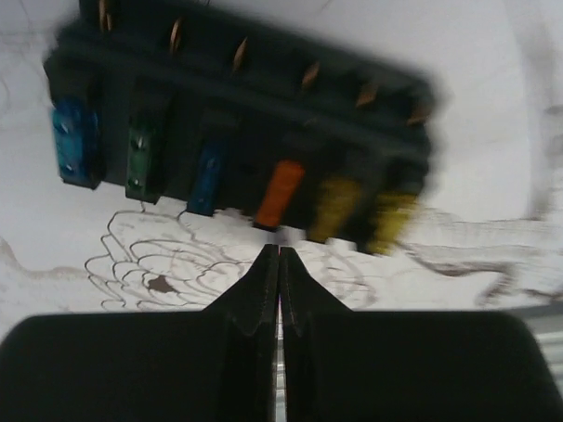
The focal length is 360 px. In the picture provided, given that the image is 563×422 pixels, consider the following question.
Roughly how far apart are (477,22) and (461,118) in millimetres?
28

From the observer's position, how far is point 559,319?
0.19 m

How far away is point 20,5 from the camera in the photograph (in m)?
0.09

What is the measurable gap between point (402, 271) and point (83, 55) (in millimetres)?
146

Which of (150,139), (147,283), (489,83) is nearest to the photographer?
(150,139)

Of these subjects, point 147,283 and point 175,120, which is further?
point 147,283

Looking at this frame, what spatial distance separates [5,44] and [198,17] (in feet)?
0.19

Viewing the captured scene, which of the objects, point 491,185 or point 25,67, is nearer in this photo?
point 25,67

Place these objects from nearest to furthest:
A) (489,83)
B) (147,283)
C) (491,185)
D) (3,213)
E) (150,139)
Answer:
1. (150,139)
2. (489,83)
3. (491,185)
4. (3,213)
5. (147,283)

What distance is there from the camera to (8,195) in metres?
0.14

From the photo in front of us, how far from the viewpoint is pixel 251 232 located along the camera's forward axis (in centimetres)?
15.1

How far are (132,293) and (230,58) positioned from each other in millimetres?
146

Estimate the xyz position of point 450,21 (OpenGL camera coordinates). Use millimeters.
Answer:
(42, 48, -90)

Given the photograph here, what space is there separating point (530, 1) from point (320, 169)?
65 millimetres

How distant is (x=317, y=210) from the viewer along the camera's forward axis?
9.3cm

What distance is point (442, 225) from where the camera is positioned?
0.14 meters

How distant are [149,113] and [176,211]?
71 mm

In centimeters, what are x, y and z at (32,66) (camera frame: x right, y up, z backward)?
(-7.1, 4.2, -10.3)

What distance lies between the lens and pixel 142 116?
0.08m

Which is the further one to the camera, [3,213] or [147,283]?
[147,283]

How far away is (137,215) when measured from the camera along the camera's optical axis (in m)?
0.15

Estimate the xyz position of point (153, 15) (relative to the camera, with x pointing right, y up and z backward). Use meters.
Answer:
(-0.030, 0.045, -0.083)

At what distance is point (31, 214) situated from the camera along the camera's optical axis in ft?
0.49
